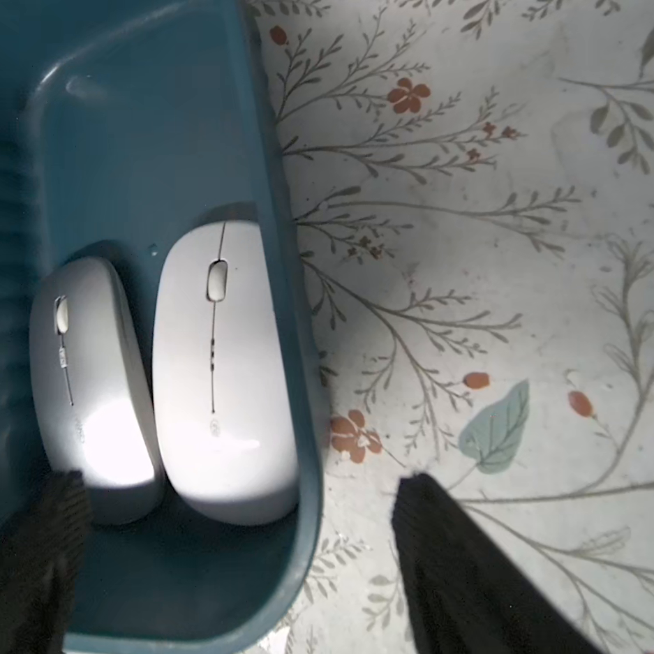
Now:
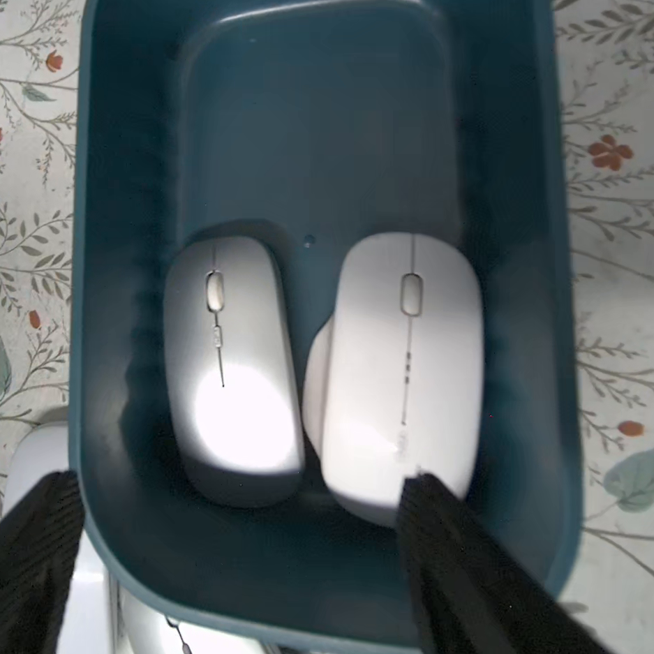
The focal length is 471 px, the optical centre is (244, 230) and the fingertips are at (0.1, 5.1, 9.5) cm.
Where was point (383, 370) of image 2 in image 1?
[192, 361]
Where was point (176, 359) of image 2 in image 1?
[38, 385]
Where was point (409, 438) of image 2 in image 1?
[220, 426]
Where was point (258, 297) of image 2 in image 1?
[100, 313]
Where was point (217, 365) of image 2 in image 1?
[66, 385]
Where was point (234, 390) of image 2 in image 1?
[82, 406]
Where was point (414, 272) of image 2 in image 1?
[220, 258]
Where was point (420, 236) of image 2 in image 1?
[230, 222]
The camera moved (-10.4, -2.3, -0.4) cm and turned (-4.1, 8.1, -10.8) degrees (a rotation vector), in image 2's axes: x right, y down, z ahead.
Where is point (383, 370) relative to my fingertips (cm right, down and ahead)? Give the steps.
Match in image 1: (192, 361)
Lens distortion: small
With the camera's turn undone = (192, 361) rotated by (4.1, -8.1, 10.8) degrees = (104, 310)
Shift in x = 104 - 383 = -279 px
Pixels from centre = 104 - 244 = -140 px
Depth = (focal length × move right - pixels from centre × move ahead) / shift = (471 × (-10.4) - (-140) × (-0.4)) / (-279) = (-4898.4 - 56) / (-279) = -4954.4 / (-279) = 17.8 cm
Right of the camera ≈ 5.3 cm
Down from the camera ≈ 5.0 cm
From the fingertips = (right, down, depth) - fingertips = (5.3, 5.0, 17.8) - (0.1, 5.1, 9.5) = (5.2, -0.1, 8.3) cm
Between the fingers? no
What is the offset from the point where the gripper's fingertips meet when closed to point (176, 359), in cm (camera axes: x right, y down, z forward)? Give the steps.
Match in image 1: (38, 385)
Lens distortion: small
With the camera's turn undone = (38, 385) rotated by (4.1, -8.1, 10.8) degrees = (-67, 309)
Shift in x = -67 - 176 = -243 px
Pixels from centre = -67 - 244 = -311 px
Depth = (focal length × move right - pixels from centre × move ahead) / shift = (471 × (-10.4) - (-311) × (-0.4)) / (-243) = (-4898.4 - 124.4) / (-243) = -5022.8 / (-243) = 20.7 cm
Right of the camera ≈ -3.0 cm
Down from the camera ≈ 5.3 cm
From the fingertips = (right, down, depth) - fingertips = (-3.0, 5.3, 20.7) - (0.1, 5.1, 9.5) = (-3.1, 0.2, 11.2) cm
Between the fingers? no
